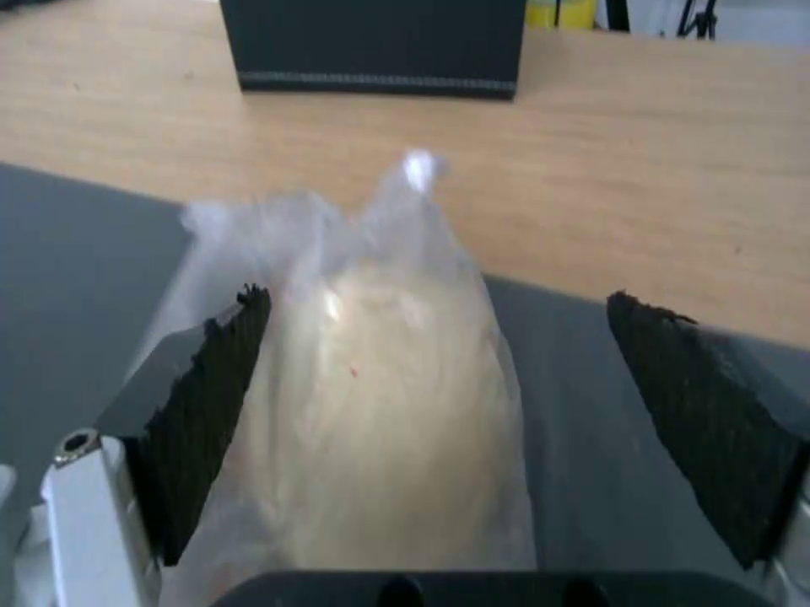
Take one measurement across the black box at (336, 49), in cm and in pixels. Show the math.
True span ≈ 20.6 cm
Opposite edges: (231, 49), (520, 49)
Span in pixels = 520 − 231 = 289 px
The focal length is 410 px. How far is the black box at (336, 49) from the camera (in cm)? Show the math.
Distance = focal length × true span / span in pixels = 410 × 20.6 / 289 = 29.2 cm
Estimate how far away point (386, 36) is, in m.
0.281
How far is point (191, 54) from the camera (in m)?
0.333
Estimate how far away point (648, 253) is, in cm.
19.4
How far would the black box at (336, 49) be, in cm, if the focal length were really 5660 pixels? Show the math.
Distance = focal length × true span / span in pixels = 5660 × 20.6 / 289 = 403.4 cm
